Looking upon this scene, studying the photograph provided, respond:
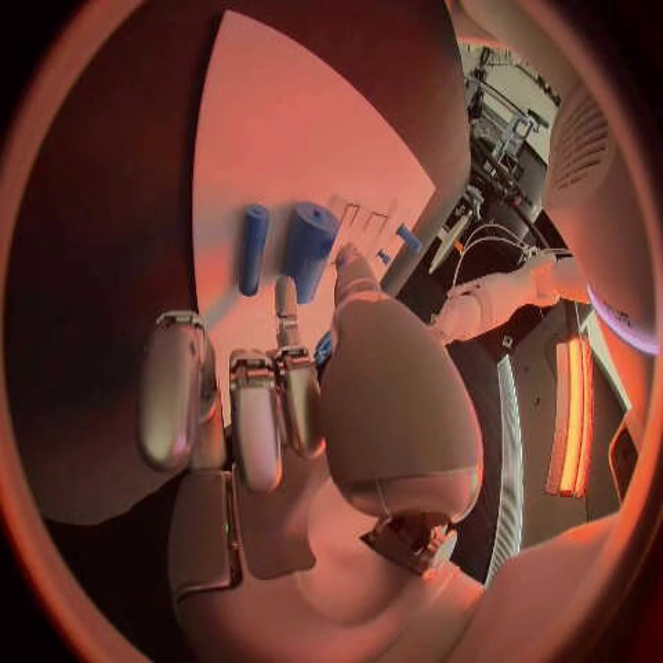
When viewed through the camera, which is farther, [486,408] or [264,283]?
[486,408]

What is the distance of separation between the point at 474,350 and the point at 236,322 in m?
2.539

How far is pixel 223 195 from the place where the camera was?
80mm

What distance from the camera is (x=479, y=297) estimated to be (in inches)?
15.09

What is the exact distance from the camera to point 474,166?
0.405 m

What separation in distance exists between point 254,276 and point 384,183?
159 millimetres

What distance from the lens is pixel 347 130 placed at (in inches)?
4.02

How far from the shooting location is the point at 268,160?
0.278 ft

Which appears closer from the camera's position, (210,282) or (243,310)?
(210,282)

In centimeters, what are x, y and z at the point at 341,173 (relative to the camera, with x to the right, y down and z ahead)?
(1.1, -9.9, 12.7)

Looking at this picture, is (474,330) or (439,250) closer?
(474,330)

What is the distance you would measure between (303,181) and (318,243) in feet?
0.122

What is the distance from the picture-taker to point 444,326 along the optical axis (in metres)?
0.406

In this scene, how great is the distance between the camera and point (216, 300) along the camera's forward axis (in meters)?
0.121

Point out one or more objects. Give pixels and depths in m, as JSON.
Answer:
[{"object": "bar", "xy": [253, 247], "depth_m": 0.100}, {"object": "cylinder", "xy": [307, 245], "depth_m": 0.120}]

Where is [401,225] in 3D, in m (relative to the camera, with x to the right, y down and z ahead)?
(0.115, -0.130, 0.260)

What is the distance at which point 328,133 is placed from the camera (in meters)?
0.095

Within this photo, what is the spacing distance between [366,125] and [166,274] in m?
0.160
